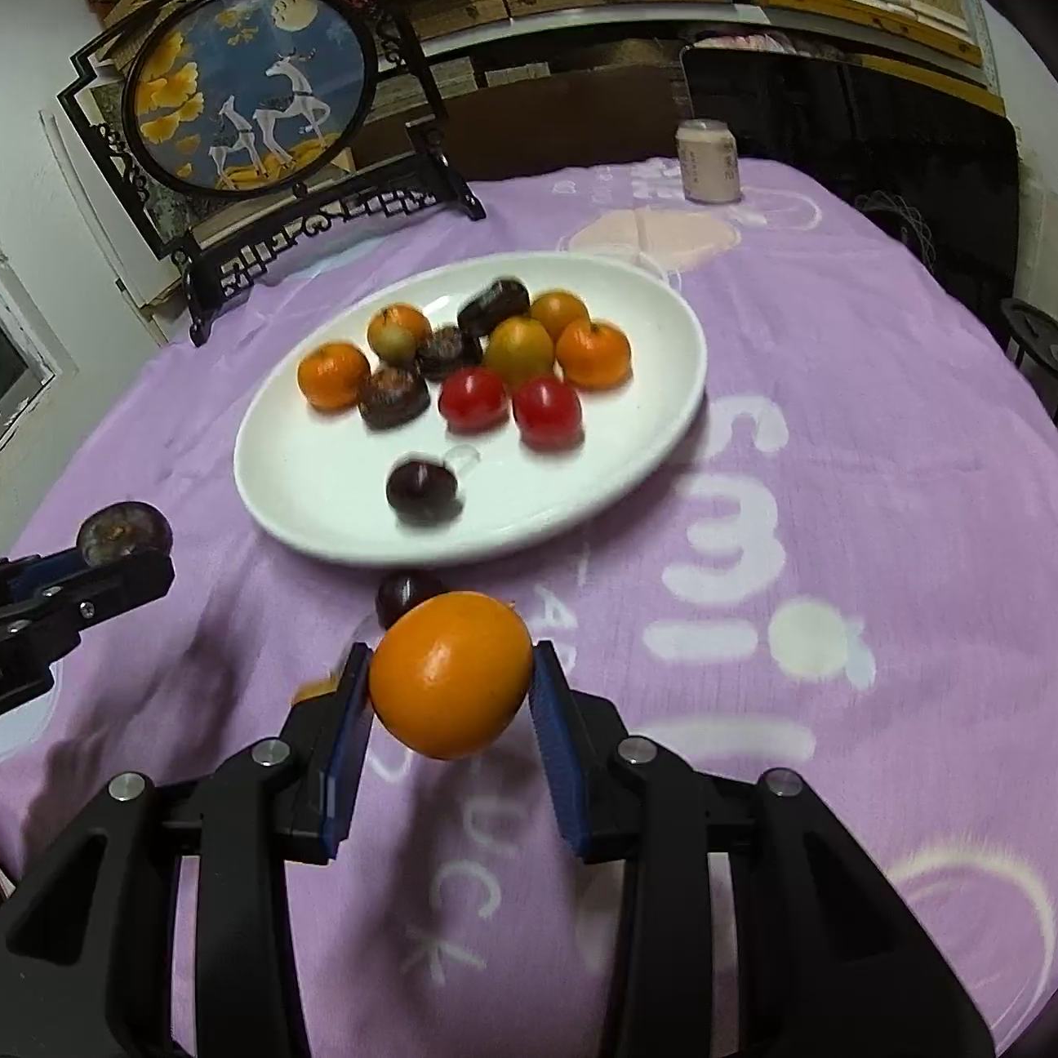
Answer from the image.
Q1. After rotating the picture half a turn, is the pale can @ (x=709, y=161) on the right or left of the orange fruit @ (x=451, y=685)?
A1. left

Q2. Suppose a calibration error shifted a marker from the orange fruit @ (x=451, y=685) to the pale can @ (x=709, y=161). In which direction is the shift, left or right?
A2. right

Q3. Would it be correct to say the orange fruit @ (x=451, y=685) sits farther from the lens than the pale can @ (x=709, y=161)?
A3. no

Q4. Suppose the pale can @ (x=709, y=161) and the orange fruit @ (x=451, y=685) traded spots. Would the pale can @ (x=709, y=161) then be farther from the camera than the orange fruit @ (x=451, y=685)?
A4. no

